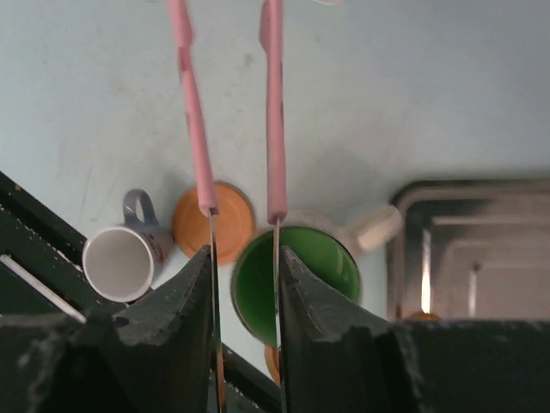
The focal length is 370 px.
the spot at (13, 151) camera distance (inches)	16.1
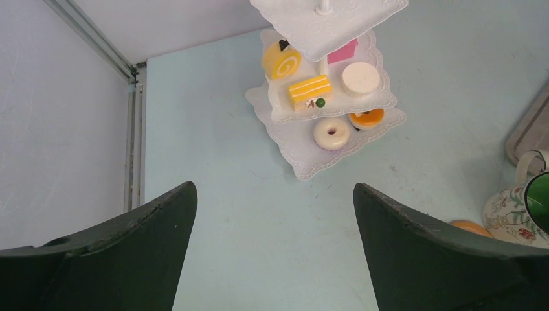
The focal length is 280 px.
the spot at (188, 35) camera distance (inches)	27.1
